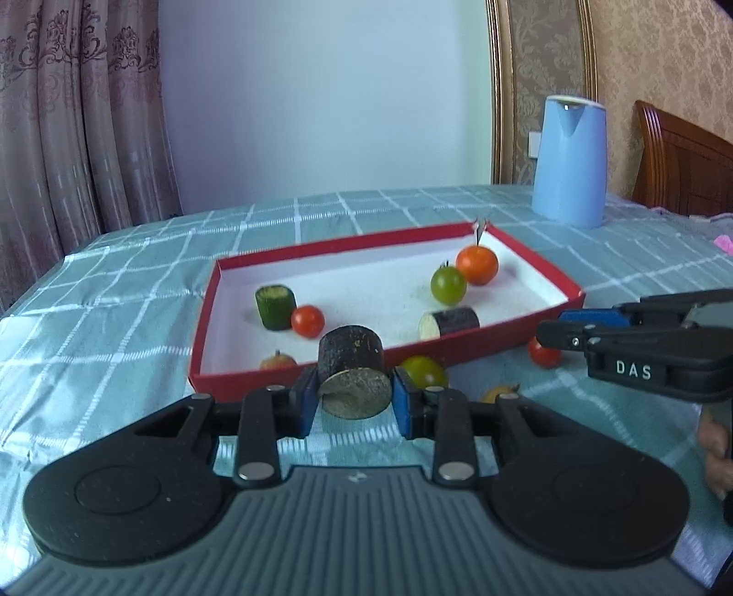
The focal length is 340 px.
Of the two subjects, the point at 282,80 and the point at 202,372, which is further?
the point at 282,80

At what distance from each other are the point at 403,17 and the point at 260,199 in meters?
0.86

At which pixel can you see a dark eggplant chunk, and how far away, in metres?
(353, 372), 0.136 metres

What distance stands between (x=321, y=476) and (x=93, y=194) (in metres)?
1.13

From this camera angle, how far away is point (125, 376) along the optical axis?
231mm

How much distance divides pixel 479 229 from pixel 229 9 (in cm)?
124.2

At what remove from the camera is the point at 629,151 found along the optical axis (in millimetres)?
928

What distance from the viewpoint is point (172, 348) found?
0.26 metres

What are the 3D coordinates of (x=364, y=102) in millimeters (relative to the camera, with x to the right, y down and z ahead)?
(25, -647, 1051)

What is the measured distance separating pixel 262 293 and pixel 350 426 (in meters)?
0.14

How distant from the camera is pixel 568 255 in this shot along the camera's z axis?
39.6 centimetres

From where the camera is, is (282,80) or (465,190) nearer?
(465,190)

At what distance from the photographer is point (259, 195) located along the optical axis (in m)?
1.24

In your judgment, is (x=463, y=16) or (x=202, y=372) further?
(x=463, y=16)

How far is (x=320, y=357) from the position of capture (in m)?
0.15

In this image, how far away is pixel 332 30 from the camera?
3.032ft

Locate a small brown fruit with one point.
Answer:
(499, 390)

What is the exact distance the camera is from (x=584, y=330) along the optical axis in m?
0.17

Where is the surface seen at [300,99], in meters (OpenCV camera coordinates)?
(-0.202, -0.675, 1.057)
